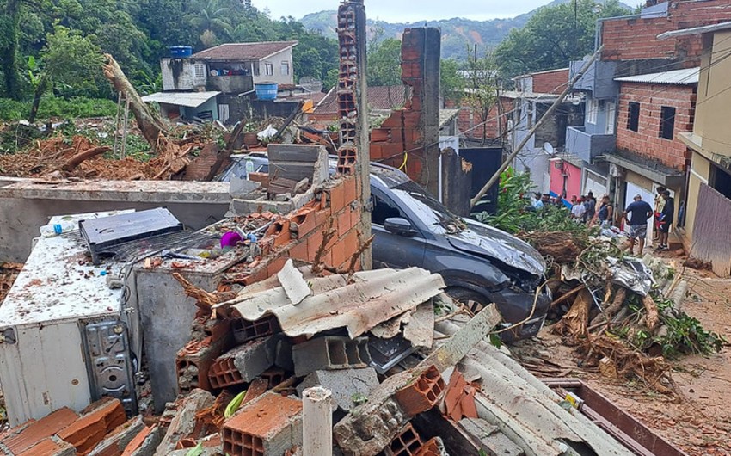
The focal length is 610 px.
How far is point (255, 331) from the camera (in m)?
3.52
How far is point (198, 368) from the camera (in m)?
3.36
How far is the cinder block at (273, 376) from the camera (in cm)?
334.0
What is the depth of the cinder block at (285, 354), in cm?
338.7
